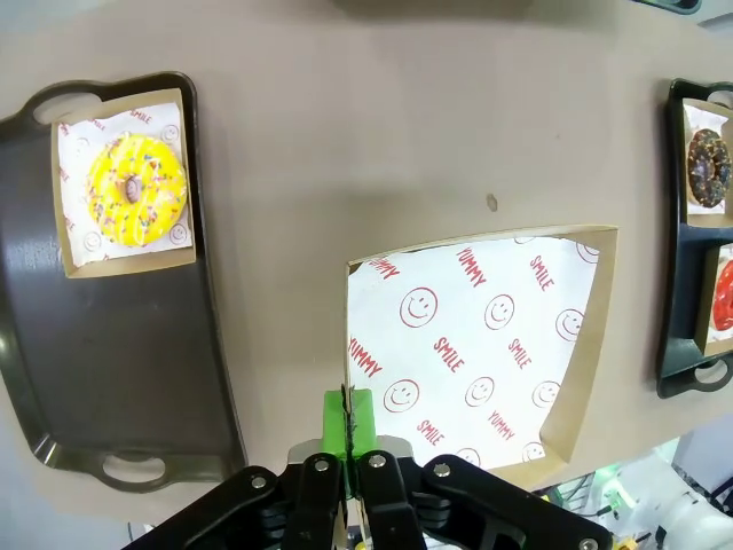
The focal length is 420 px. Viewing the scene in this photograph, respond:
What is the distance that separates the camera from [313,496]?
90 millimetres

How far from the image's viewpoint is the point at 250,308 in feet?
1.211

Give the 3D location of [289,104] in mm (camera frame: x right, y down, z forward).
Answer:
(-61, -155, 335)

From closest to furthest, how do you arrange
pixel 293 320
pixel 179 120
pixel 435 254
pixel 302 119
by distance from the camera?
1. pixel 435 254
2. pixel 179 120
3. pixel 302 119
4. pixel 293 320

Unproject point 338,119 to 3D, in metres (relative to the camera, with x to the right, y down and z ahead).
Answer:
(-0.018, -0.142, 0.342)

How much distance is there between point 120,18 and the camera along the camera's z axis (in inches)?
11.70

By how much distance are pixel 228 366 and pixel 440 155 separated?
0.279 metres

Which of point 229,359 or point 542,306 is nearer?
point 542,306

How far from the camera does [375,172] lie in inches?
13.96

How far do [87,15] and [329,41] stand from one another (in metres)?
0.257

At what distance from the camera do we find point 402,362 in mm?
155

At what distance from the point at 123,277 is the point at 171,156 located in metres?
0.128

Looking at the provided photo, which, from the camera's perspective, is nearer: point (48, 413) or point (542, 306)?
point (542, 306)

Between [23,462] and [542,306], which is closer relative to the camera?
[542,306]

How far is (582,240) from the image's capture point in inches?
6.55

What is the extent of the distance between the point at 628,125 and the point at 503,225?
19.7 cm

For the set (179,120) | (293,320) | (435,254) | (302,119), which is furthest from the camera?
(293,320)

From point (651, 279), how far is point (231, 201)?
1.526 ft

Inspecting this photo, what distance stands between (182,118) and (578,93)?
378 mm

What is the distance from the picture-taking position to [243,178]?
344mm

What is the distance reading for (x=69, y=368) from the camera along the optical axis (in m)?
0.360

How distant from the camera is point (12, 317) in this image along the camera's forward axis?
0.341 meters

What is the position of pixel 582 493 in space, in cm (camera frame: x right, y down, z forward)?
(42.9, 40.4, 64.8)
